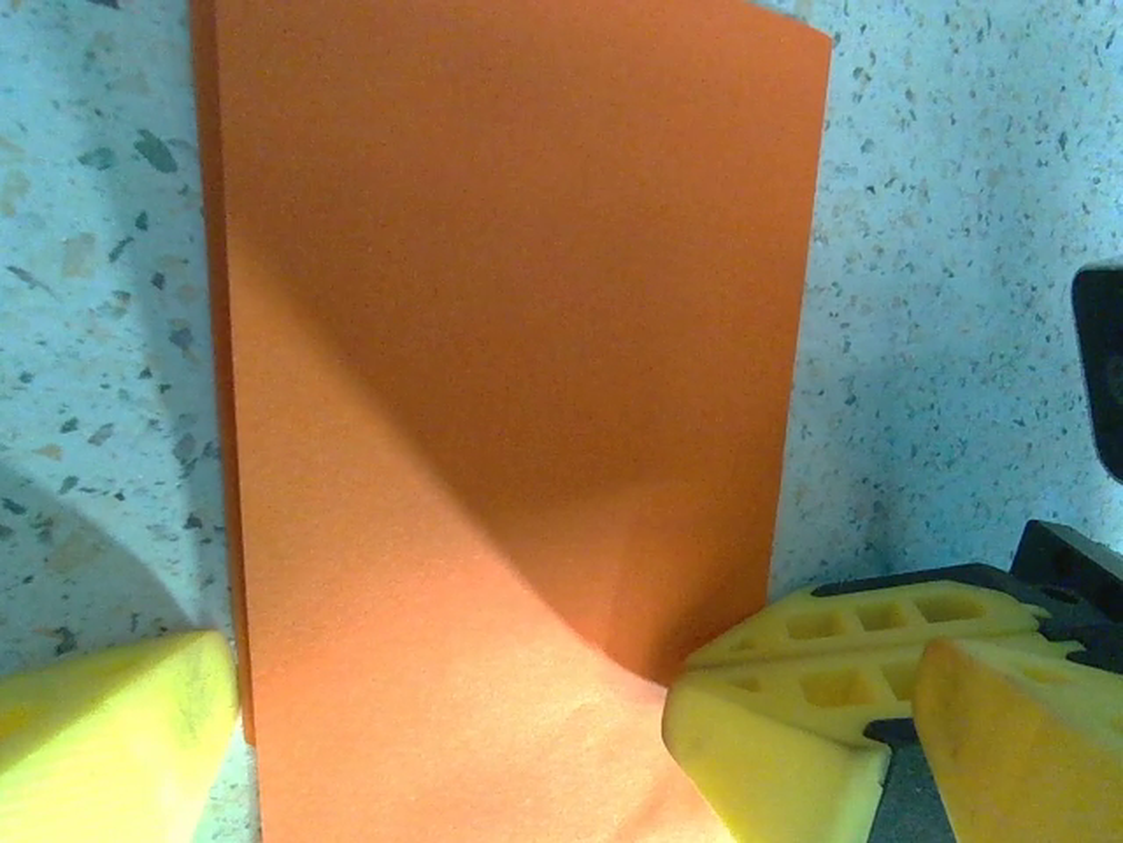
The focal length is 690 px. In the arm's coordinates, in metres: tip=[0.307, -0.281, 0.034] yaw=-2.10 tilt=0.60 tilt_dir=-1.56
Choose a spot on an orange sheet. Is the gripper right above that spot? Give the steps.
Orange sheet: pixel (509, 223)
Where the gripper would land: (501, 607)
Error right in the image ≈ 0.002 m
Error up in the image ≈ 0.060 m
Image right, in the arm's axes = (cos(yaw), sin(yaw)) = (cos(-2.10), sin(-2.10)) = (-0.505, -0.863)
Image up, in the arm's axes = (-sin(yaw), cos(yaw)) = (0.863, -0.505)
Move = error right × image right + error up × image up = 0.002 × (-0.505, -0.863) + 0.060 × (0.863, -0.505) = (0.051, -0.032) m
Target = tip + move = (0.307, -0.281) + (0.051, -0.032) = (0.358, -0.313) m
Length of the move = √(0.051² + (-0.032)²) = 0.060 m
Lined up (within 0.02 m)? 0.060 ≥ 0.02, so no
